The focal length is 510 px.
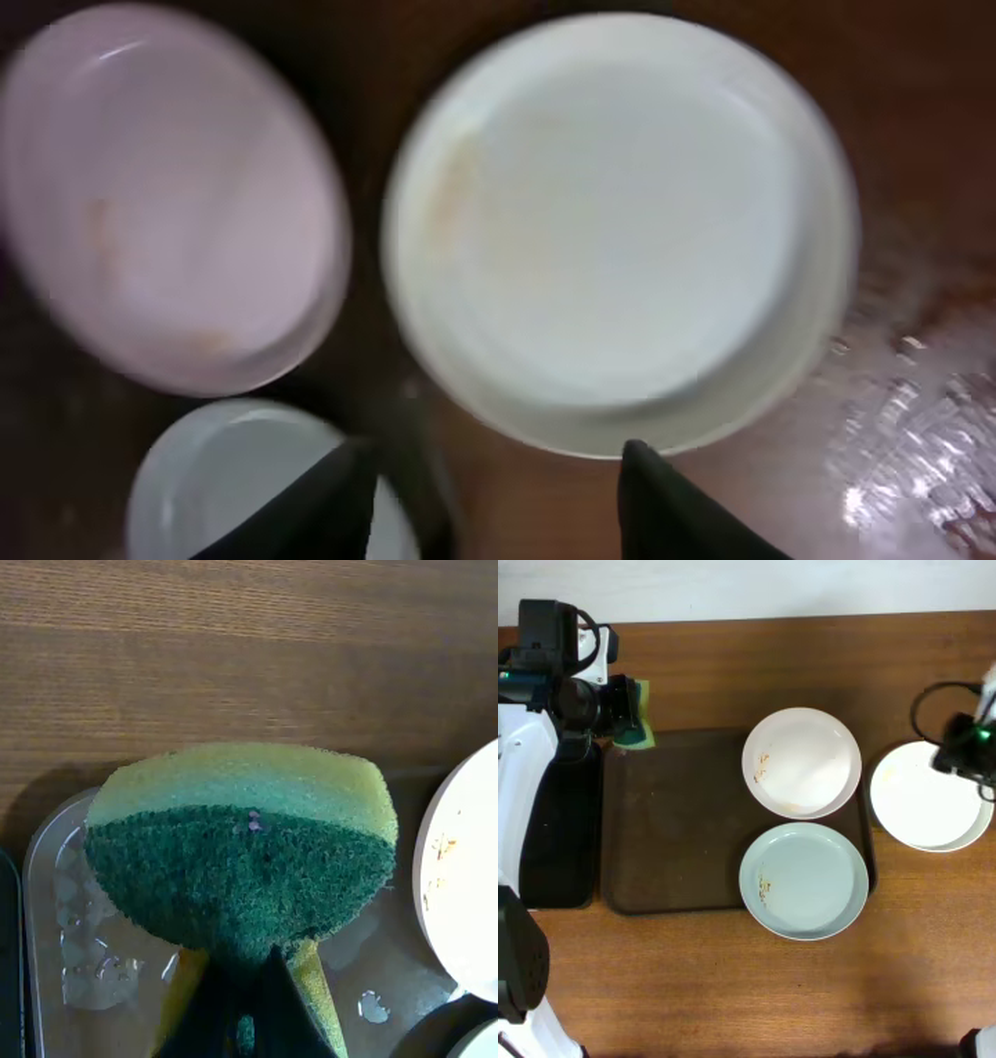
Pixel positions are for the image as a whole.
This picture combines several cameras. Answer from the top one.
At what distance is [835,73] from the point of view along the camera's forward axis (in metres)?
0.192

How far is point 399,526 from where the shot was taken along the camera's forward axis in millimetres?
280

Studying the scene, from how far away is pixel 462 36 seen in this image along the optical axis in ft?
0.732

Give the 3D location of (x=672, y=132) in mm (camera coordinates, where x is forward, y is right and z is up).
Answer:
(205, 73, 60)

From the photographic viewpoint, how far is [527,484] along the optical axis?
0.263 metres

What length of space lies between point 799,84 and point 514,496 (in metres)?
0.231

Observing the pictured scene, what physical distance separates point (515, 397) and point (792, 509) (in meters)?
0.138

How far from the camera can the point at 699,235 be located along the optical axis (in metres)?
0.213

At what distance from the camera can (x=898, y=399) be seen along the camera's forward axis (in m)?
0.211

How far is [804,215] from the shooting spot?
0.198 meters

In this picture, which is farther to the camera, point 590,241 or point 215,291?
point 215,291

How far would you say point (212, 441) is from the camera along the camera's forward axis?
11.77 inches

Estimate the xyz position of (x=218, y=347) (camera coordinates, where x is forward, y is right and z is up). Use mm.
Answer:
(285, -156, -40)

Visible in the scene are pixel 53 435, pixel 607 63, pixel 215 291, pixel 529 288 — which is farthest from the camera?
pixel 53 435

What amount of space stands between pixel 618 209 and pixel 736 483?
0.141 meters

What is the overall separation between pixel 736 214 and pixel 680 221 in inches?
0.86

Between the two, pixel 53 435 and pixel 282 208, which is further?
pixel 53 435

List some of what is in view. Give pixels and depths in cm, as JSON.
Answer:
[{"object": "plate", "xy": [615, 233], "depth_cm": 22.2}]
